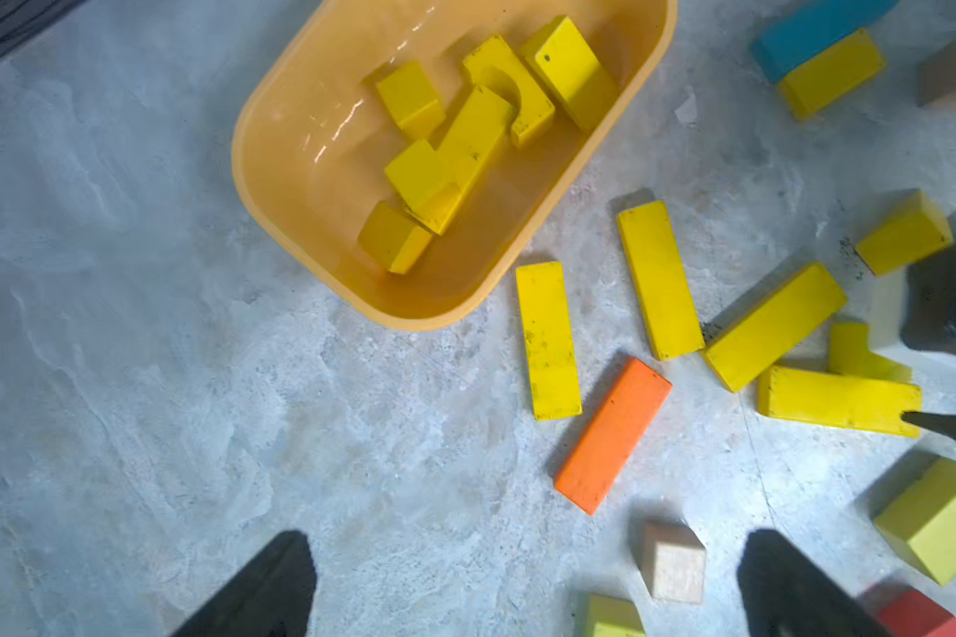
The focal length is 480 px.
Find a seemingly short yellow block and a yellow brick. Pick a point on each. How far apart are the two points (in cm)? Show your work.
Seemingly short yellow block: at (555, 387), depth ≈ 29.2 cm
Yellow brick: at (754, 343), depth ≈ 29.2 cm
Offset across the image ≈ 12.4 cm
Depth offset = 29.2 - 29.2 = 0.0 cm
Straight-line distance = √(offset across the image² + depth offset²) = √(12.4² + 0.0²) = 12.4 cm
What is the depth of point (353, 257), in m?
0.30
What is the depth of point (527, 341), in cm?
29.5
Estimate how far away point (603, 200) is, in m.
0.32
